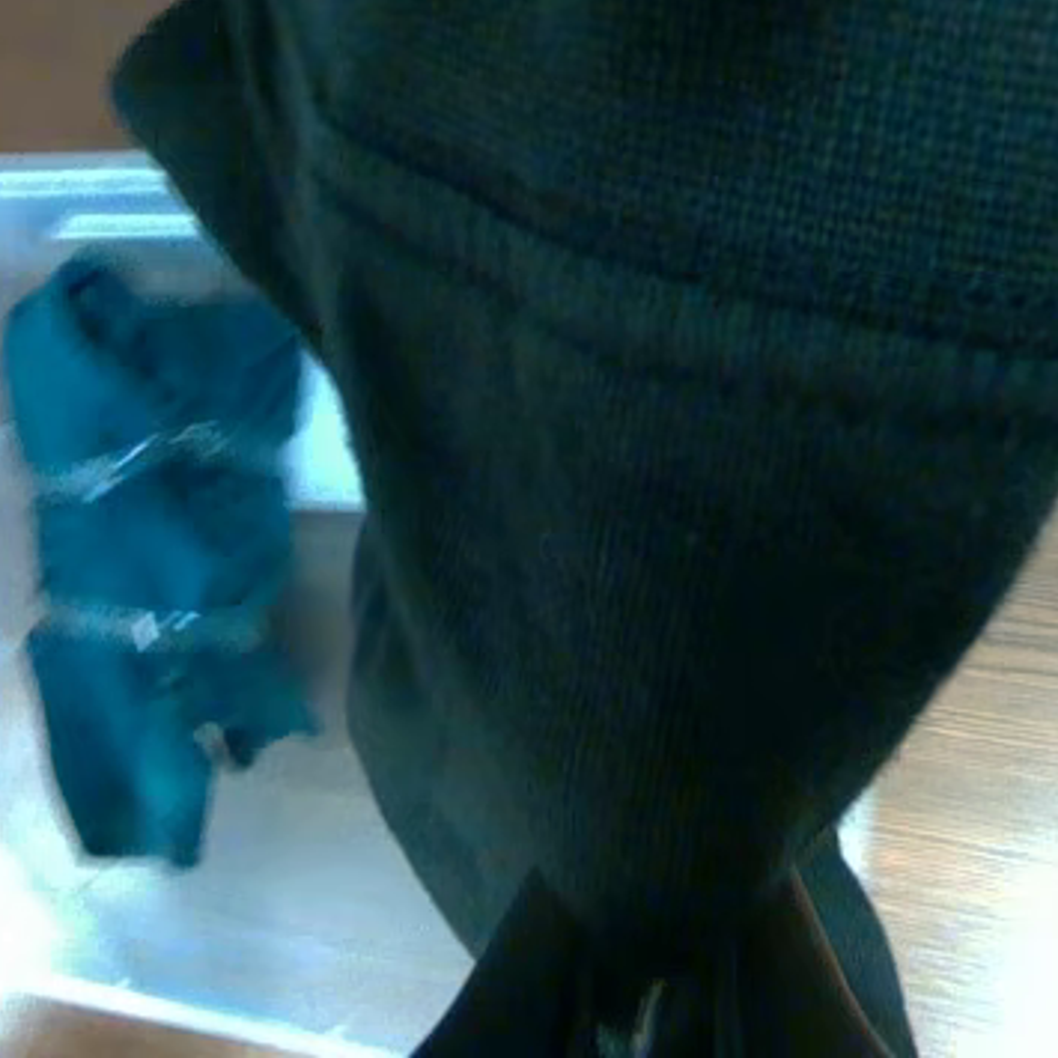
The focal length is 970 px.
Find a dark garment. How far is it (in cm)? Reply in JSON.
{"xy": [150, 382], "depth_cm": 36.6}
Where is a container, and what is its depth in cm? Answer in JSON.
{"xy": [281, 949], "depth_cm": 46.2}
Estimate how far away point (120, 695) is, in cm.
37.6
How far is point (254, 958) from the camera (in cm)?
46.6
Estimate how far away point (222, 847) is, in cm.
46.6
